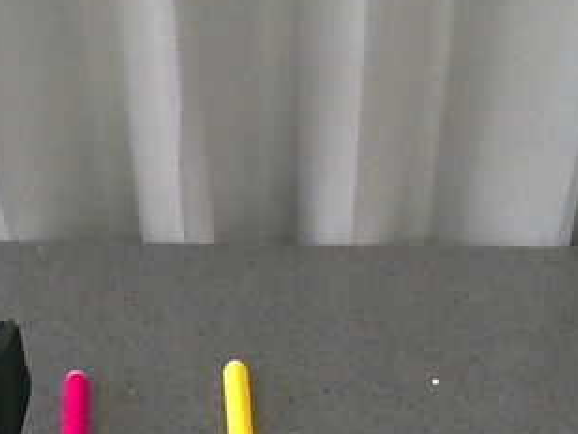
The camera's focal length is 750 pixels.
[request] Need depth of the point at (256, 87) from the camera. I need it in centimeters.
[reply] about 61.0cm
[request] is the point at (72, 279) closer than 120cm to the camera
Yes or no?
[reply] yes
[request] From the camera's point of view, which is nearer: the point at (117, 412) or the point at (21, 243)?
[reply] the point at (117, 412)
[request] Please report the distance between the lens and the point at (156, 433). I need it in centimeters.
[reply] about 46.6cm
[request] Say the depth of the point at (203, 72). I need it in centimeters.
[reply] about 57.7cm
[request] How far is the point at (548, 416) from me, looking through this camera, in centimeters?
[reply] about 48.3cm
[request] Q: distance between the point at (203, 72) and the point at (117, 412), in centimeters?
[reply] about 26.0cm
